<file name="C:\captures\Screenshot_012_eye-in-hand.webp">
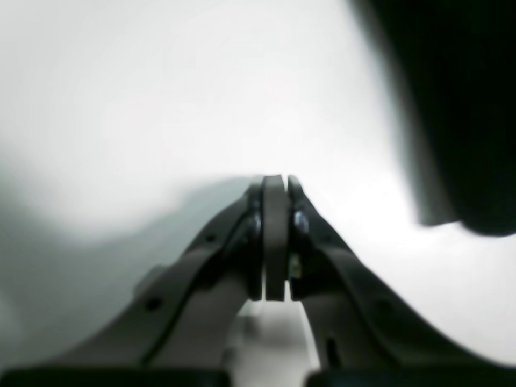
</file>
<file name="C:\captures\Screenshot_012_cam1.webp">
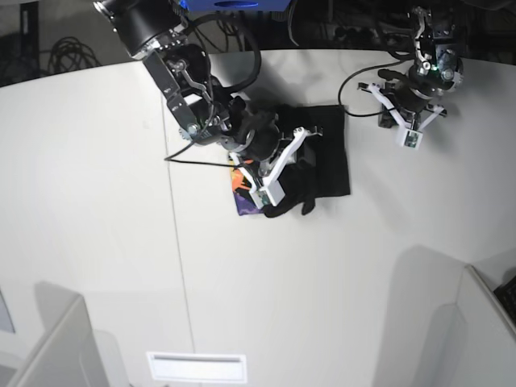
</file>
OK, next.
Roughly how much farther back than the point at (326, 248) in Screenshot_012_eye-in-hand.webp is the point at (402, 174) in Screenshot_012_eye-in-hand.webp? 4.8 cm.
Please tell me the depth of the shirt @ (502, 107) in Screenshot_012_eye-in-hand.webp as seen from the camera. 12.5 cm.
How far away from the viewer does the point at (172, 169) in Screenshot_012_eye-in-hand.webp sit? 12.5 cm.
